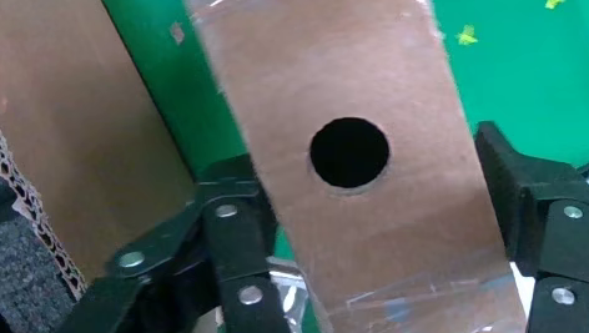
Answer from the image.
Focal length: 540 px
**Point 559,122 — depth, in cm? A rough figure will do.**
37

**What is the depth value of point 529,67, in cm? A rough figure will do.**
36

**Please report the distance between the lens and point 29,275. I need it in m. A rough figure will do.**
0.36

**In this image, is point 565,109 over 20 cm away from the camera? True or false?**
True

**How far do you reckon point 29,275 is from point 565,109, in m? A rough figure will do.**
0.37

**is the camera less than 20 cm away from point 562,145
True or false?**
False

